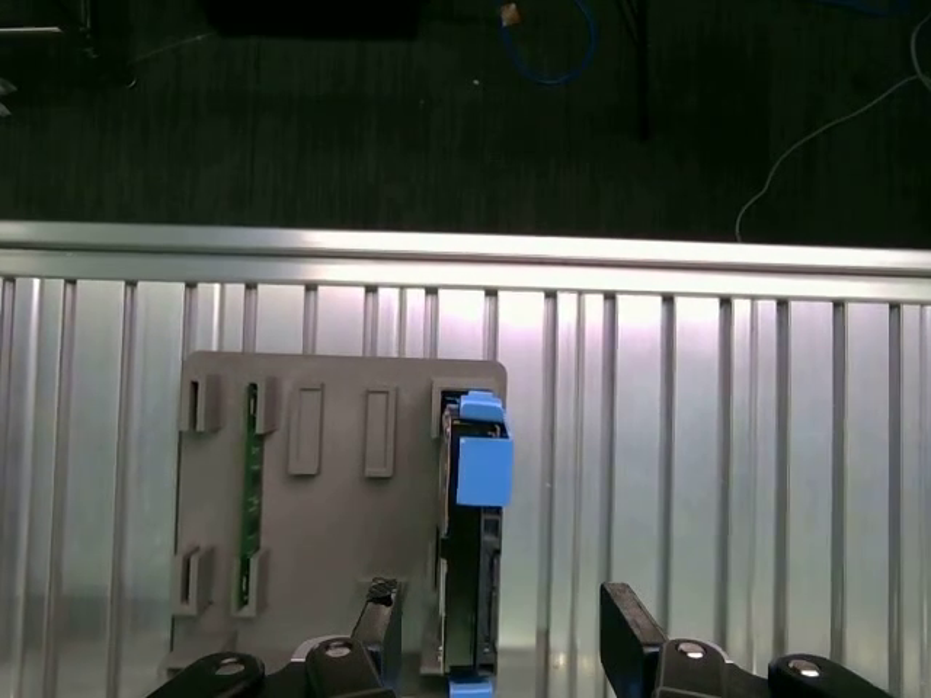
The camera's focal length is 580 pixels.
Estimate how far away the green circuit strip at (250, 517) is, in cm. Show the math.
Real size ≈ 13.1 cm
Edges: (247, 603), (256, 386)
Apparent size = sqrt((256 - 247)^2 + (603 - 386)^2) = 217 px
Depth = focal length * real size / apparent size = 580 * 13.1 / 217 = 35.0 cm
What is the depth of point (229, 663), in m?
0.100
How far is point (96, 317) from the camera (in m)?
0.372
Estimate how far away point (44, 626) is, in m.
0.367
